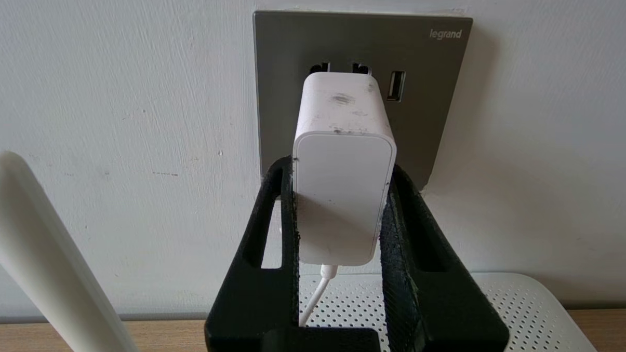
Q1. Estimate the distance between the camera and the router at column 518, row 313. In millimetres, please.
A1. 201 mm

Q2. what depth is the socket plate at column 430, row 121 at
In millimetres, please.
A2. 161 mm

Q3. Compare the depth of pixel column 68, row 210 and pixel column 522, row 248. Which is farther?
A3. Pixel column 522, row 248

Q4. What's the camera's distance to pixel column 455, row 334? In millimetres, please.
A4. 65 mm

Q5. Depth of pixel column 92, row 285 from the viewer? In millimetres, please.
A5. 79 mm

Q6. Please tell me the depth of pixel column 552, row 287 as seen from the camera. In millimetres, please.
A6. 246 mm

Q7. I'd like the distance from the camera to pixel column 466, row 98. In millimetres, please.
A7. 163 mm

